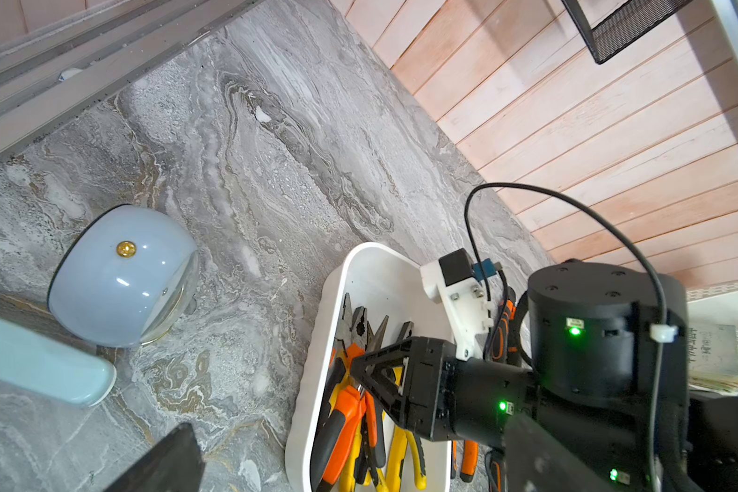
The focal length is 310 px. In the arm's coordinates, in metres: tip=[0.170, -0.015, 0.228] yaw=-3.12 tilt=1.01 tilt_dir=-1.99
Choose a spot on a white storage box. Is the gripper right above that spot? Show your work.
White storage box: pixel (380, 279)
Going straight down, the gripper lands at: (204, 410)
Offset right in the image: about 0.179 m
Offset up in the image: about 0.134 m
Image right, in the arm's axes = (cos(yaw), sin(yaw)) = (cos(-3.12), sin(-3.12)) = (-1.000, -0.022)
Image up, in the arm's axes = (-sin(yaw), cos(yaw)) = (0.022, -1.000)
Move = offset right * image right + offset up * image up = 0.179 * (-1.000, -0.022) + 0.134 * (0.022, -1.000) = (-0.176, -0.138) m
Target = tip + move = (0.170, -0.015) + (-0.176, -0.138) = (-0.006, -0.153) m
Distance to move = sqrt((-0.176)^2 + (-0.138)^2) = 0.224 m
Lined up (within 0.02 m)? 0.224 >= 0.02, so no
